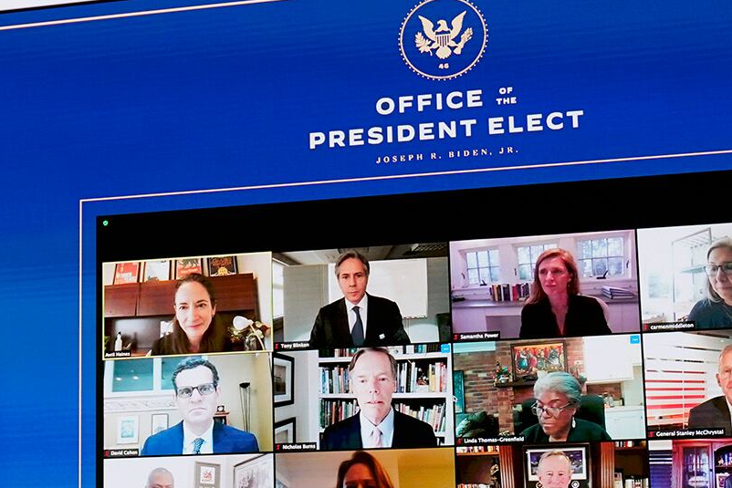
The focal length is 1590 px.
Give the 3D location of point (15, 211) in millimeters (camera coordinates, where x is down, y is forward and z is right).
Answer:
(-158, 7366, -1641)

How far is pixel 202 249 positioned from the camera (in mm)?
7190

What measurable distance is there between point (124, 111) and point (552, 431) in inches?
97.5

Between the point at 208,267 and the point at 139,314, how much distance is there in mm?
379

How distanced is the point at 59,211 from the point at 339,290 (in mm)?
1410

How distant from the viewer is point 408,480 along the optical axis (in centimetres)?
676

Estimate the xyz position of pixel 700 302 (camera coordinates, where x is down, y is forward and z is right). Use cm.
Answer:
(24, 672, 136)

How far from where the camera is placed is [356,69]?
731cm

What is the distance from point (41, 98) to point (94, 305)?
105 centimetres

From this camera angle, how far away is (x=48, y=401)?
23.5ft

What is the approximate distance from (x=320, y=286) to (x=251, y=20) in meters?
1.35

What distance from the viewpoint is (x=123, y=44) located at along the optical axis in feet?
24.6

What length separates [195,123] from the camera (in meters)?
7.38

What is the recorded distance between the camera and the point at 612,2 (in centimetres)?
719

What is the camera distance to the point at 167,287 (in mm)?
7152

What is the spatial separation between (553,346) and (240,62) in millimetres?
1971

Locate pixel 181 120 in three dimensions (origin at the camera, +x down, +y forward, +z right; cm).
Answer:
(-57, 739, -86)

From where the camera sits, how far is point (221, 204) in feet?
23.8
